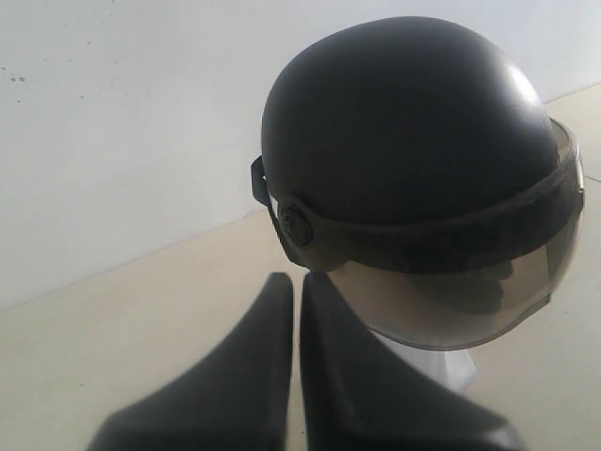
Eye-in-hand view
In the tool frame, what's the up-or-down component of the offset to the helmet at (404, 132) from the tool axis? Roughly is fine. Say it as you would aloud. up by twenty-four millimetres
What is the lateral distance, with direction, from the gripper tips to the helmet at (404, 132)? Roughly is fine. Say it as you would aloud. right by fifty-two millimetres
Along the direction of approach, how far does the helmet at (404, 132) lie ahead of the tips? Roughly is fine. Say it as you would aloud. one hundred thirty-four millimetres
